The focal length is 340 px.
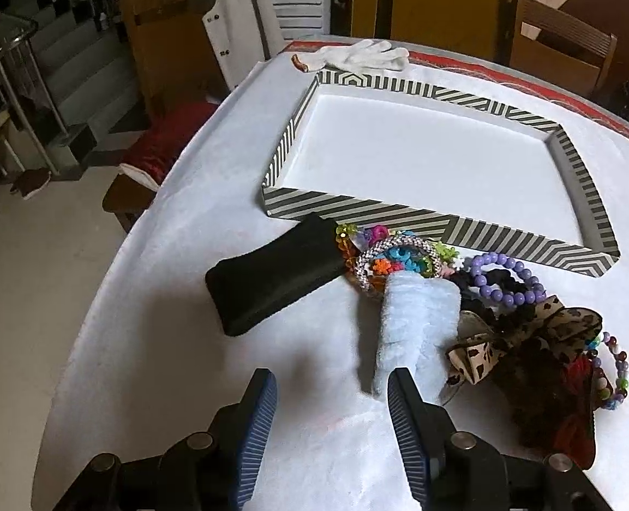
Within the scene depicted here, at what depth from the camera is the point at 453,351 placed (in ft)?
0.554

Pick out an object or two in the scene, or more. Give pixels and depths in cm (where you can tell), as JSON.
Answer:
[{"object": "purple bead bracelet", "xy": [513, 274]}, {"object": "leopard bow", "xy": [485, 350], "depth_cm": 16.6}, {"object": "white glove", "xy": [360, 56], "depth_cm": 47.8}, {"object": "striped tray", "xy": [360, 208], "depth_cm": 25.3}, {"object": "black pouch", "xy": [278, 274], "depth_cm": 22.4}, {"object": "rhinestone bangle", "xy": [387, 258]}]

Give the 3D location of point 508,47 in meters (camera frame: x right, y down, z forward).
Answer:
(0.551, -0.636, 0.727)

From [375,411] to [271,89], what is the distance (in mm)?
418

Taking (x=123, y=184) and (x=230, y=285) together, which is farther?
(x=123, y=184)

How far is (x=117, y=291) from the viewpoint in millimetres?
253

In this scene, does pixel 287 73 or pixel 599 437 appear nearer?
pixel 599 437

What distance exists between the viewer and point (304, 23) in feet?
3.113

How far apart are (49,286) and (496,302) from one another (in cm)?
163.2

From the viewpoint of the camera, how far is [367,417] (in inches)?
7.53

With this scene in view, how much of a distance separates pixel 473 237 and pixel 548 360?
0.113 meters

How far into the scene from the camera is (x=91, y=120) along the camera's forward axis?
170.4 cm

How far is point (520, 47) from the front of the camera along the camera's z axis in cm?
70.2

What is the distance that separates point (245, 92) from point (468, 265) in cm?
36.9

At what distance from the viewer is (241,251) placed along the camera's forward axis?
267mm

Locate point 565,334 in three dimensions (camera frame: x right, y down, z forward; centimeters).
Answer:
(16.9, 4.9, 17.4)

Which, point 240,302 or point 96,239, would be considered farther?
point 96,239

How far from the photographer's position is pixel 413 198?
11.60 inches
